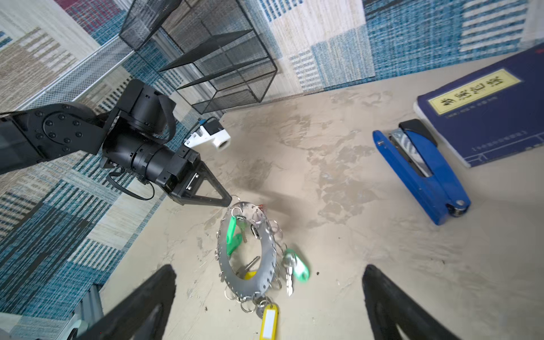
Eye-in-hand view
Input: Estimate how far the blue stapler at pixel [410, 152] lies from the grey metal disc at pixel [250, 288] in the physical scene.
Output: 288 mm
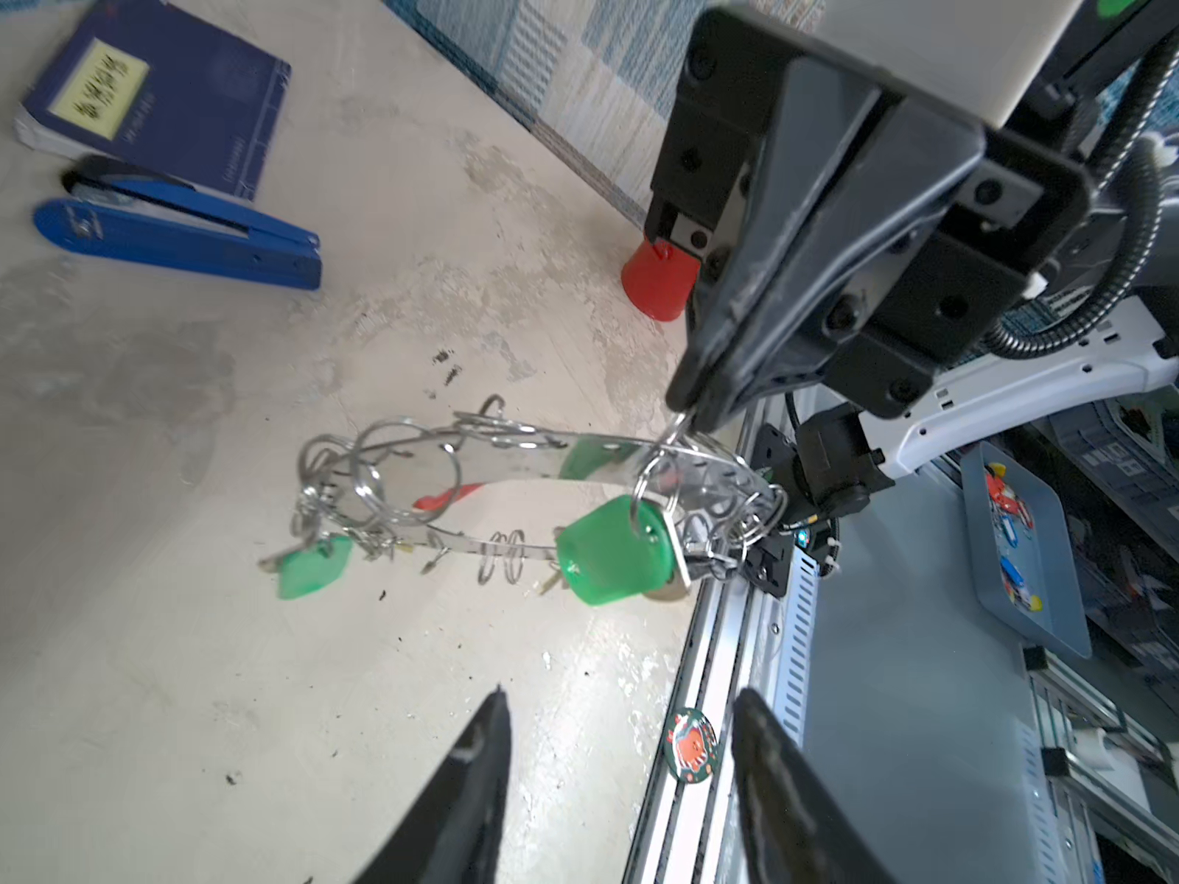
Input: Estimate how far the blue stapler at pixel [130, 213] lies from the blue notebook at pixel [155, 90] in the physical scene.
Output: 146 mm
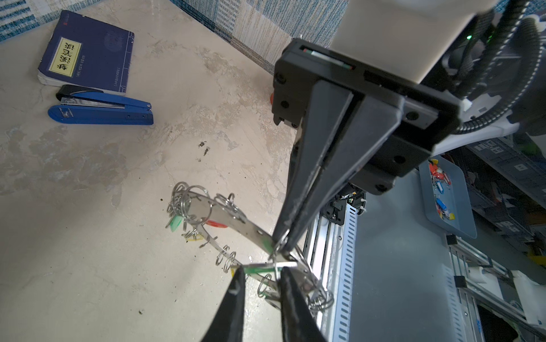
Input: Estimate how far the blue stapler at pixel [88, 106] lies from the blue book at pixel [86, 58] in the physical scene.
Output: 125 mm
